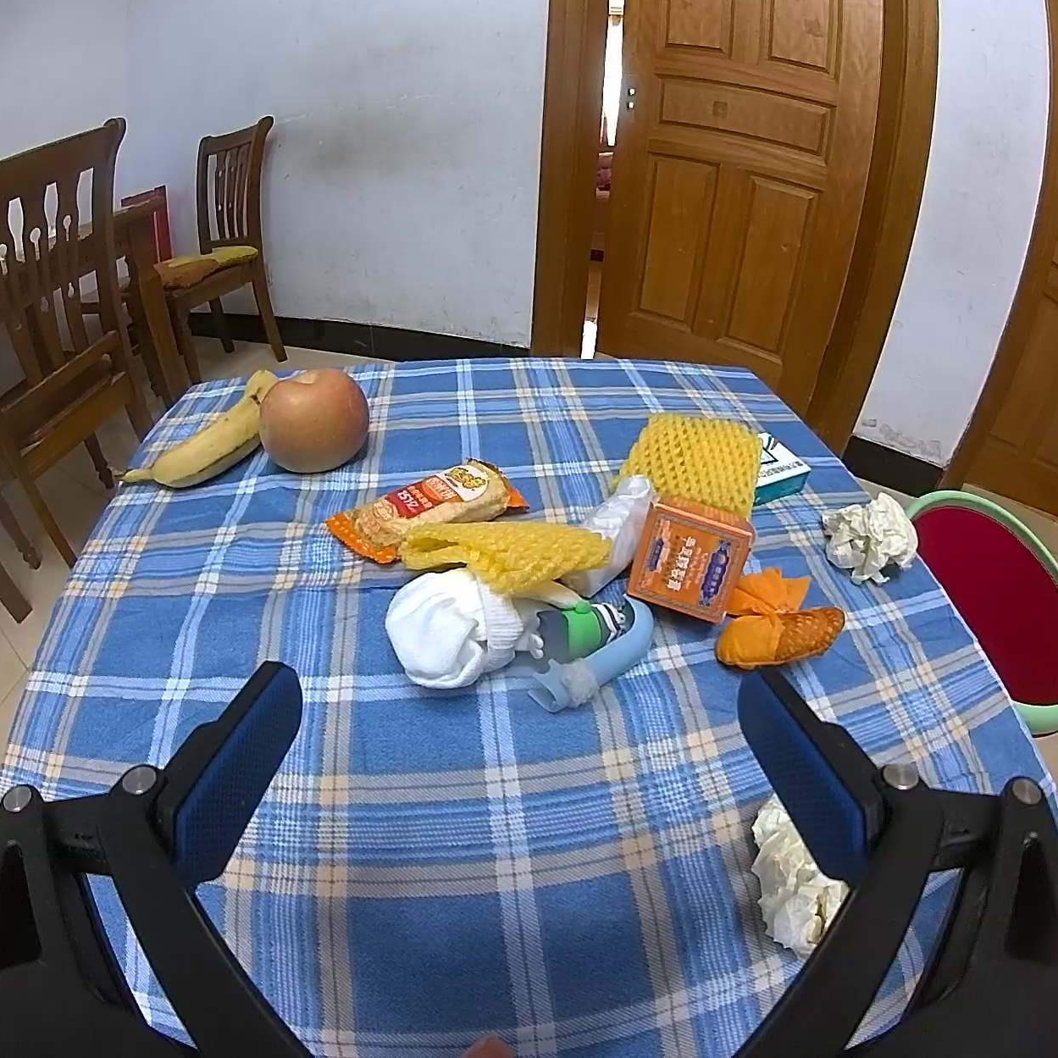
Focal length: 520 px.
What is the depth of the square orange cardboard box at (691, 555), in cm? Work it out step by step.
Physical span ≈ 4.8 cm
Endpoints: (674, 611), (706, 509)
Apparent span = √((706 − 674)² + (611 − 509)²) = 107 px
Distance from the camera = focal length × physical span / apparent span = 520 × 4.8 / 107 = 23.3 cm
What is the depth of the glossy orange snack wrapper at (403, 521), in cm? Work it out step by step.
Physical span ≈ 9.5 cm
Endpoints: (346, 545), (505, 480)
Apparent span = √((505 − 346)² + (545 − 480)²) = 172 px
Distance from the camera = focal length × physical span / apparent span = 520 × 9.5 / 172 = 28.7 cm
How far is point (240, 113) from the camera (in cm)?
119.5
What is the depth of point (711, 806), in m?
0.174
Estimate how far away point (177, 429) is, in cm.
36.0
